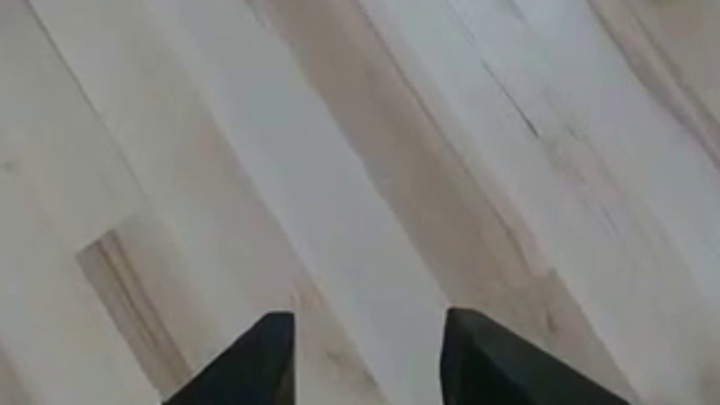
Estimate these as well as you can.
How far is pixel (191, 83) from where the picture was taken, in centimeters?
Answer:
approx. 33.1 centimeters
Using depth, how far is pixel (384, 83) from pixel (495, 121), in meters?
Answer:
approx. 0.048 meters
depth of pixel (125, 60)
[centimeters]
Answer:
approx. 33.3 centimeters
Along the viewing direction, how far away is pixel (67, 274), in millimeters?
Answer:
approx. 335 millimeters
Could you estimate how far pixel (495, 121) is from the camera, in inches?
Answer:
approx. 12.6 inches
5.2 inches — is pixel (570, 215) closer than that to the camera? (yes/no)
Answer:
no
